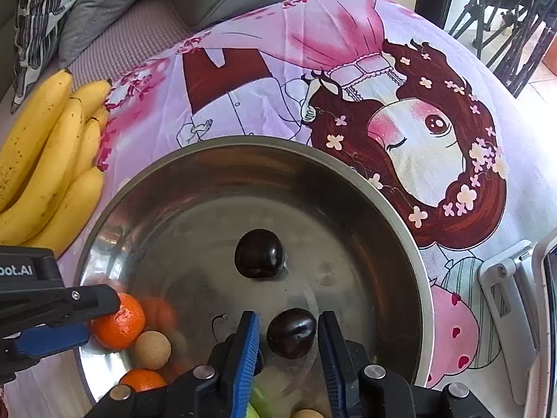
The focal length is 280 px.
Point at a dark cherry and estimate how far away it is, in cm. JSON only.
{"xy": [291, 332], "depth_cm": 14.3}
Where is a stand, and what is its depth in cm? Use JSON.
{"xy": [511, 319], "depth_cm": 14.0}
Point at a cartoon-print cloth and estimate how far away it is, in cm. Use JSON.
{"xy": [371, 61], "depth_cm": 20.6}
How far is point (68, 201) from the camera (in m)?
0.195
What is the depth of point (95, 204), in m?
0.212
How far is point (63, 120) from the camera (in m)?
0.165
